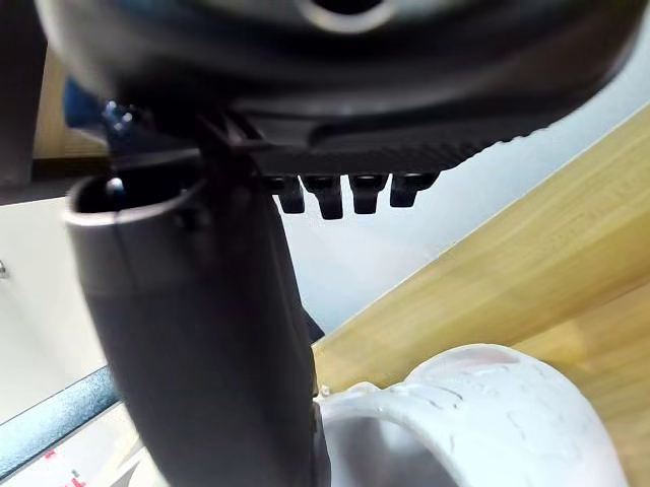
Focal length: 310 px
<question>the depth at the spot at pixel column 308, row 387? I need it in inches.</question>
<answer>around 2.8 in</answer>
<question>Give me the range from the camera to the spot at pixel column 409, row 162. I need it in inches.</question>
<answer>around 2.8 in</answer>
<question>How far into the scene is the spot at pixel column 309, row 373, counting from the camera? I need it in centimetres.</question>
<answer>around 7.2 cm</answer>
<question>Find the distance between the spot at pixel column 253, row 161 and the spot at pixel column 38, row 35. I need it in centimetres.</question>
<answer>around 19.6 cm</answer>
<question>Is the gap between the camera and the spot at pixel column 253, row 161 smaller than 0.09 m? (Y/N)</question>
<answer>Y</answer>
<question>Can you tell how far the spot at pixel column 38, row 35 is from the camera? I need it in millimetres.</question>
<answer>around 154 mm</answer>
